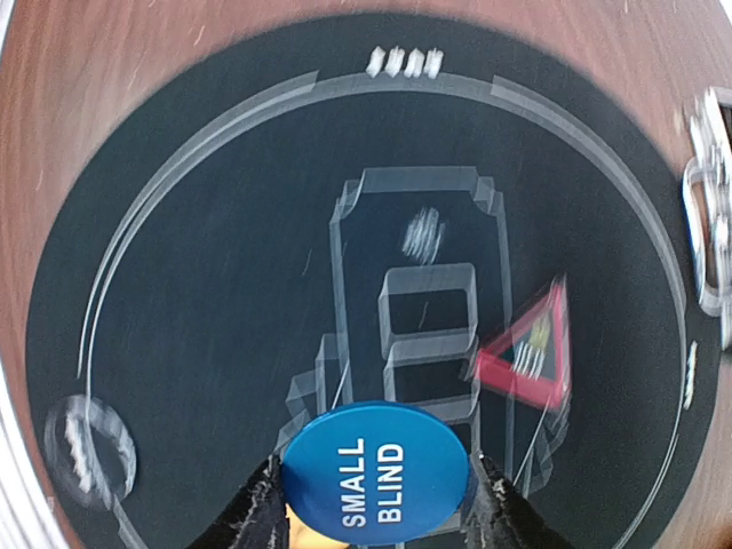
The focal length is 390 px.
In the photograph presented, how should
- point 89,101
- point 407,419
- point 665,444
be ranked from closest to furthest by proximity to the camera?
point 407,419
point 89,101
point 665,444

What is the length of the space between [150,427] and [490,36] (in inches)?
11.58

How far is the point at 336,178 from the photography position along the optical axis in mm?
185

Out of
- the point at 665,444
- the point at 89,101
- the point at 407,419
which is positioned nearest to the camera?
the point at 407,419

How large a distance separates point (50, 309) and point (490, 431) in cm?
25.3

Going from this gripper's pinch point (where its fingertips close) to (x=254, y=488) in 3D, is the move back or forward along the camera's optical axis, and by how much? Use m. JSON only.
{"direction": "back", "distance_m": 0.019}

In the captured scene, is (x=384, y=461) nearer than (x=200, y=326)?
Yes

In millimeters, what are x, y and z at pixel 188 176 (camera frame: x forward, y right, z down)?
(177, -92, -48)

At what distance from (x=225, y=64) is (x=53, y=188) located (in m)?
0.123

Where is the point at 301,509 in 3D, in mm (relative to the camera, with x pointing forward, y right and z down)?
(86, -18, 61)

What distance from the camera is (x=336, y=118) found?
18.6cm

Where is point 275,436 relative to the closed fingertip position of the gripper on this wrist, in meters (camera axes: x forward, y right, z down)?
(0.086, -0.050, 0.028)

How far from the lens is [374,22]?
19.0 centimetres

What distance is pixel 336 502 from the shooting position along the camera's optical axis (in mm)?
86

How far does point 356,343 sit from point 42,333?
18.1 cm

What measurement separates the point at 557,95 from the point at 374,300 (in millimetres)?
165

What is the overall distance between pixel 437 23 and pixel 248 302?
0.188 m

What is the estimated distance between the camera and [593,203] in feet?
0.660

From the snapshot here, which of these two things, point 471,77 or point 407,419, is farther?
point 471,77

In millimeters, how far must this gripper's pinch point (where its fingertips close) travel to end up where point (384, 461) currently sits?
11

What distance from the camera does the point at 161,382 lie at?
0.172m

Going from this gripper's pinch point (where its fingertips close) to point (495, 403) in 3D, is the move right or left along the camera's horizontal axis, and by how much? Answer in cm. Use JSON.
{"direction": "right", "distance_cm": 6.4}

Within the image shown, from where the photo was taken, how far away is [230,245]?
0.179 metres

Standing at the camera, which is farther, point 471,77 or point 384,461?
point 471,77

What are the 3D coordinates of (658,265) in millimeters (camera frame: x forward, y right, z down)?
(206, 188, -4)

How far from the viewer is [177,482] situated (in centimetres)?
17.1

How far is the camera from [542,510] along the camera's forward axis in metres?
0.194
